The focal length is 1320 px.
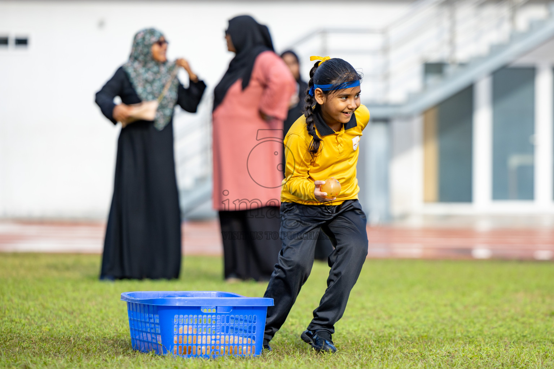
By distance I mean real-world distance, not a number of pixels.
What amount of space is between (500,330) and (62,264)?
240 inches

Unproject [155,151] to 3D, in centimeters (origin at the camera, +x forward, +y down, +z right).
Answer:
(1048, -26, -96)

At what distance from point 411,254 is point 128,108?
5965 millimetres

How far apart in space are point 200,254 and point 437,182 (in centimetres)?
1166

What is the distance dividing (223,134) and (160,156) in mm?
533

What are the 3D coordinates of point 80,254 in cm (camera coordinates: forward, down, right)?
(1402, 74, -209)

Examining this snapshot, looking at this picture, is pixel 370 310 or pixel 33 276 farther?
pixel 33 276

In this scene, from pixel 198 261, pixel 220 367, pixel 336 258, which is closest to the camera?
pixel 220 367

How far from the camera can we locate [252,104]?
1051cm

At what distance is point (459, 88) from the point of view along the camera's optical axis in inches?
923

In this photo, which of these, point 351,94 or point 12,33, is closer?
point 351,94

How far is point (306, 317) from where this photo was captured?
24.5ft

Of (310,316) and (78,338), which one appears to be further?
(310,316)

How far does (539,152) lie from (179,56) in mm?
7453

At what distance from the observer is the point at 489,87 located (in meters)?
25.8

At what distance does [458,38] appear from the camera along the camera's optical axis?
2511cm

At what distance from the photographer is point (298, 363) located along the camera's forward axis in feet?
16.6

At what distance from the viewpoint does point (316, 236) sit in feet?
19.4

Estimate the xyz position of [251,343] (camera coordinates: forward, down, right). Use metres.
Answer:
(5.37, 0.64, -0.10)

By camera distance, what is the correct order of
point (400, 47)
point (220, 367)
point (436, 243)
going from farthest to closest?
1. point (400, 47)
2. point (436, 243)
3. point (220, 367)

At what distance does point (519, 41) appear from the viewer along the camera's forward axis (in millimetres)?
23047

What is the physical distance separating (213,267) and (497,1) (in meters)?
14.8

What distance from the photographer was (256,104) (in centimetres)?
1052
